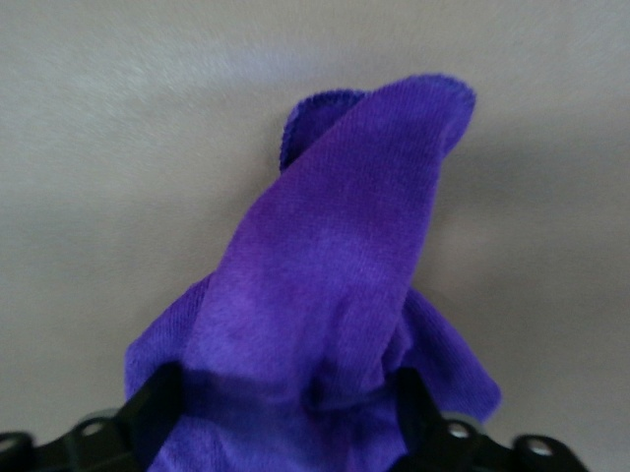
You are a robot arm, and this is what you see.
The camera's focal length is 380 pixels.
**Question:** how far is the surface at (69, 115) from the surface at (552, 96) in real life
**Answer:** 17.7 centimeters

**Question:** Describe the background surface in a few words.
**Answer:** A plain, smooth greyish-beige surface

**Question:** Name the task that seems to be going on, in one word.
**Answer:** Grasping

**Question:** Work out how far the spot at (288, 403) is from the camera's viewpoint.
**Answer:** 12.7 centimeters

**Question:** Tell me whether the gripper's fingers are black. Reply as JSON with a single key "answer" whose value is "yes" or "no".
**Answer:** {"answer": "yes"}

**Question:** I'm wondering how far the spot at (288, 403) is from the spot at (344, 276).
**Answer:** 4.8 centimeters

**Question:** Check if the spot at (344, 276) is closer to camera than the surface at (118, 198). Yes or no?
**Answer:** Yes

